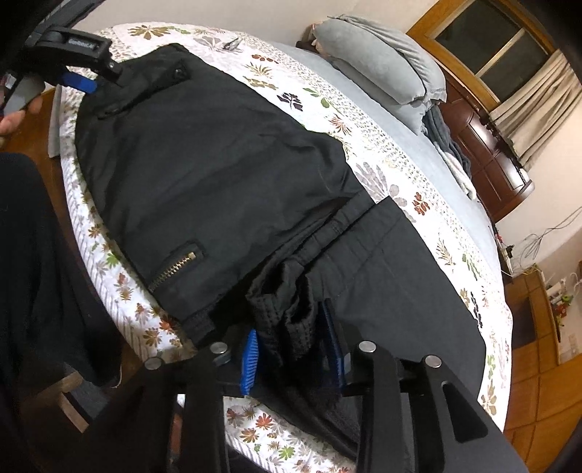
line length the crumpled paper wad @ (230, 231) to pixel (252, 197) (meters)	crumpled paper wad not found
closer to camera (pixel (338, 339) vs the brass zipper pocket)	pixel (338, 339)
far object pixel (218, 235) vs pixel (421, 169)	pixel (421, 169)
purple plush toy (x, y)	purple plush toy not visible
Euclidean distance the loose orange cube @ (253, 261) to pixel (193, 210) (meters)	no loose orange cube in this image
